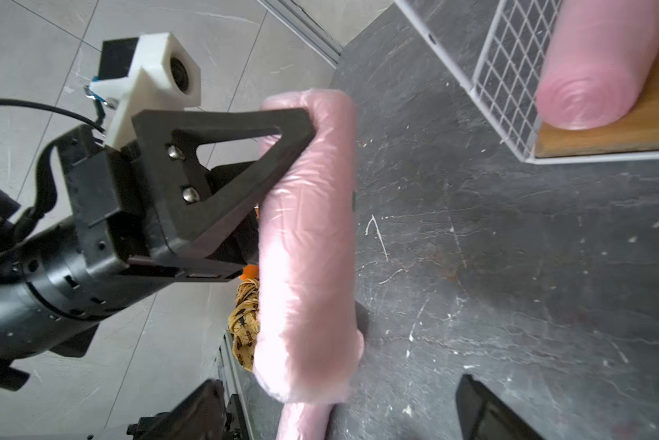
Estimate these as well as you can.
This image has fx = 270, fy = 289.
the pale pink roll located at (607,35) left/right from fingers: right by 12.3 cm
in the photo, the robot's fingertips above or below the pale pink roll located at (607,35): below
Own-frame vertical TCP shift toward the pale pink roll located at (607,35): up
